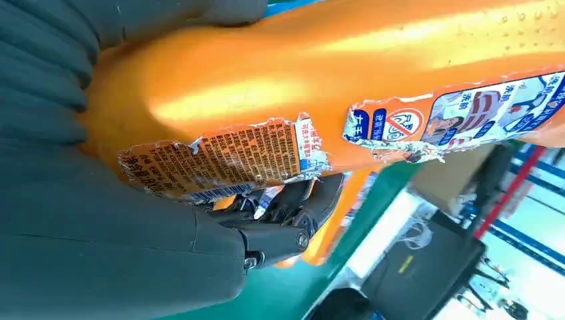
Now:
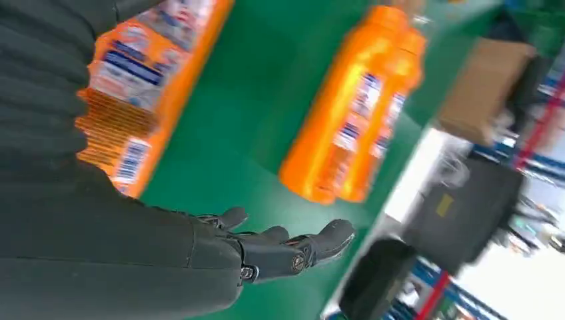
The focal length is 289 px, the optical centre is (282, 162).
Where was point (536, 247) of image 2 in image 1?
[490, 309]
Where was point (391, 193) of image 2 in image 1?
[356, 249]
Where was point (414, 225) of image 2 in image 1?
[374, 282]
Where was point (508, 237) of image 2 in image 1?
[467, 295]
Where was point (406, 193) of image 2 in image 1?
[370, 250]
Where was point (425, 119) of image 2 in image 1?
[398, 184]
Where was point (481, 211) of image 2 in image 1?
[439, 278]
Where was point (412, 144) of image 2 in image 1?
[382, 206]
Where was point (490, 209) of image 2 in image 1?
[447, 277]
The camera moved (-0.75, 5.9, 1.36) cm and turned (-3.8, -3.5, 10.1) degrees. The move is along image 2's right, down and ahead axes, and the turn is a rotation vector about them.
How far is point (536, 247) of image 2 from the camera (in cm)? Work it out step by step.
Match in image 1: (490, 309)
Lens distortion: small
With the camera's turn undone = (490, 309) rotated by (3.8, 3.5, -10.1) degrees = (534, 252)
Shift in y = 252 - 247 = 5 px, too small to triangulate
Estimated depth ~ 349.8 cm
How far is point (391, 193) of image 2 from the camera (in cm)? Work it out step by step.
Match in image 1: (356, 249)
Lens distortion: small
With the camera's turn undone = (356, 249) rotated by (3.8, 3.5, -10.1) degrees = (386, 214)
Shift in y = 214 - 193 = 21 px
Pixels from centre = 214 - 162 = 52 px
Depth = (focal length * move down - pixels from centre * move ahead) / shift = (289 * 5.9 - 52 * 1.36) / 21 = (1705.1 - 70.72) / 21 = 1634.38 / 21 = 77.8 cm
